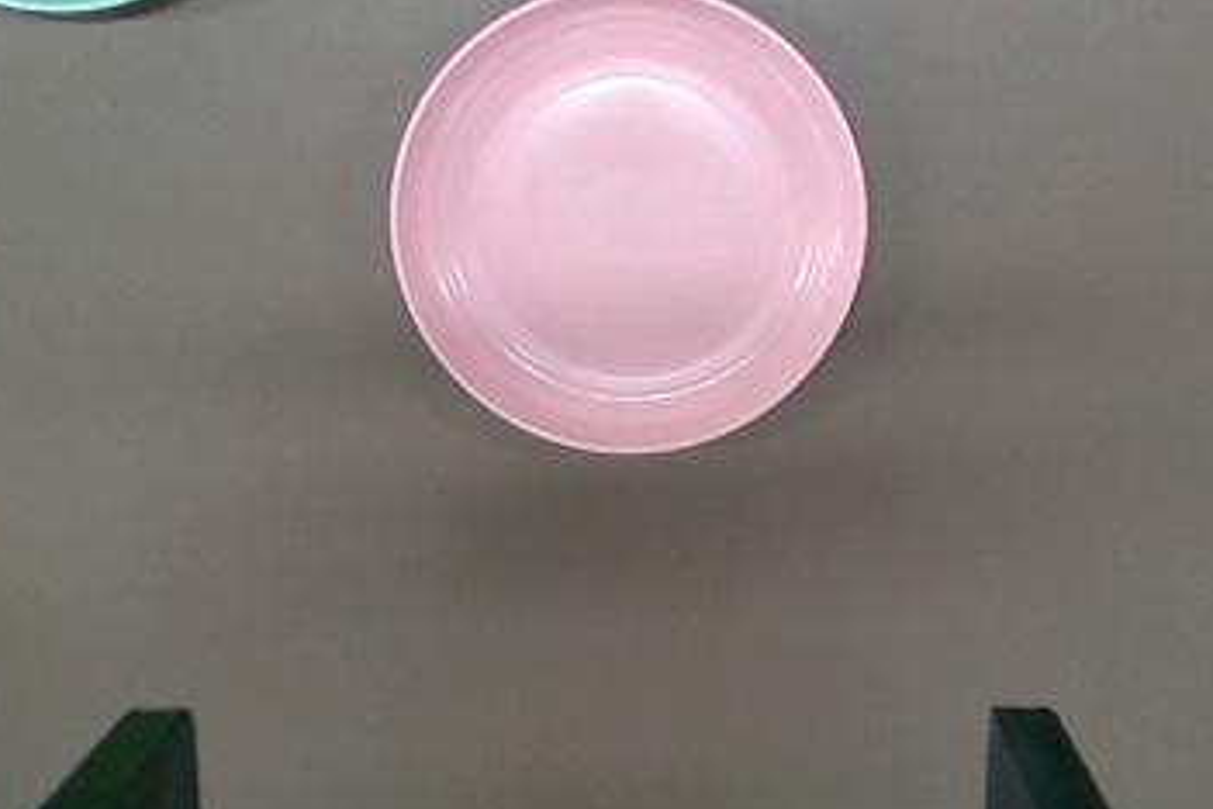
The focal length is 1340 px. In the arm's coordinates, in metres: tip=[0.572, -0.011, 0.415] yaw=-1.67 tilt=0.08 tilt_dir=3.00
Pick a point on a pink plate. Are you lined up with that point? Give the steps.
Pink plate: at (627, 174)
Spot straight below the gripper: (660, 214)
Offset right in the image ≈ -0.014 m
Offset up in the image ≈ 0.017 m
Image right, in the arm's axes = (cos(yaw), sin(yaw)) = (cos(-1.67), sin(-1.67)) = (-0.099, -0.995)
Image up, in the arm's axes = (-sin(yaw), cos(yaw)) = (0.995, -0.099)
Move = offset right · image right + offset up · image up = -0.014 · (-0.099, -0.995) + 0.017 · (0.995, -0.099) = (0.018, 0.012) m
Goal = tip + move = (0.572, -0.011) + (0.018, 0.012) = (0.590, 0.001) m
Length of the move = √(0.018² + 0.012²) = 0.022 m
Lined up (within 0.02 m)? 0.022 ≥ 0.02, so no
